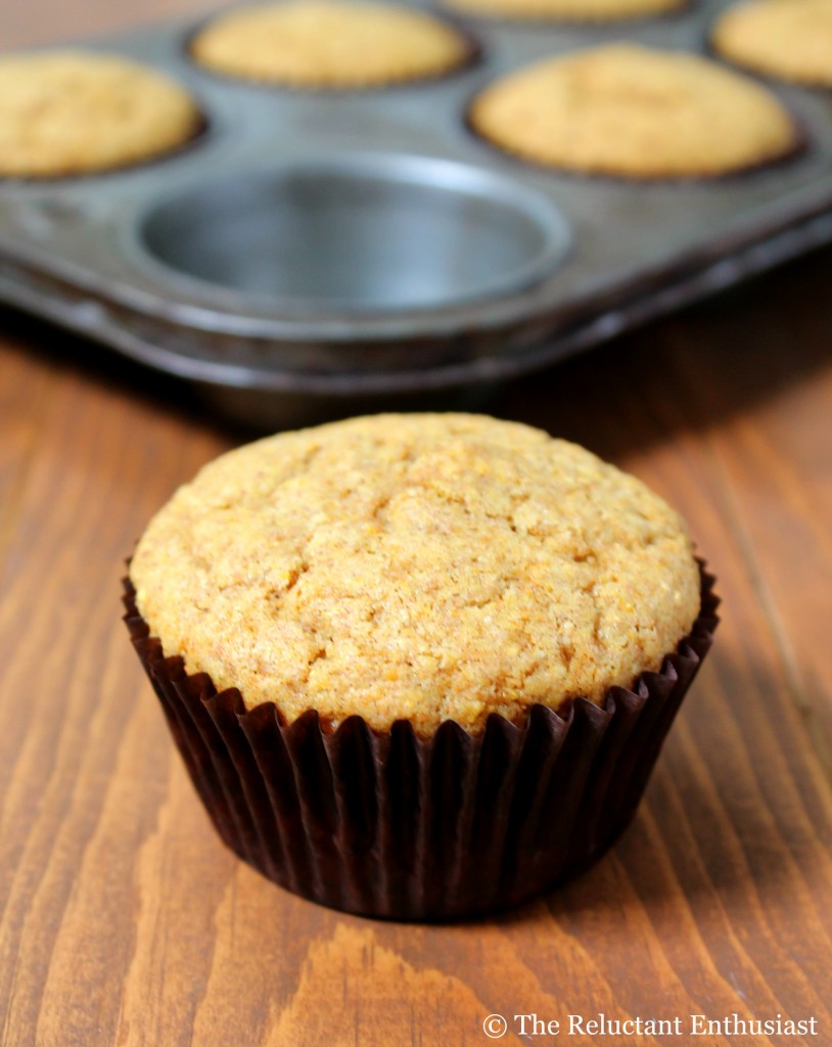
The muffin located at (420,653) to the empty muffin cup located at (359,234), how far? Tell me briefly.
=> Best guess: 0.159 m.
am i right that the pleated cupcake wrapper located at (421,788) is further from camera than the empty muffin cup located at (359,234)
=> No
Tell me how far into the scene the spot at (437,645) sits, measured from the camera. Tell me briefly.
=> Looks like 0.188 m.
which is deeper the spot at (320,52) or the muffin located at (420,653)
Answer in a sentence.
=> It would be the spot at (320,52).
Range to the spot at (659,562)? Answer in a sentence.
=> The camera is 0.200 m from the spot at (659,562).
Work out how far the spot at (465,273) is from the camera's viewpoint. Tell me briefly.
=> 0.325 m, roughly.
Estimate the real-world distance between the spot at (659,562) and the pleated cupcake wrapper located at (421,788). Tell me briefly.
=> Roughly 0.037 m.
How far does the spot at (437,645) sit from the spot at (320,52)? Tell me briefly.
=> Around 0.211 m, point to point.
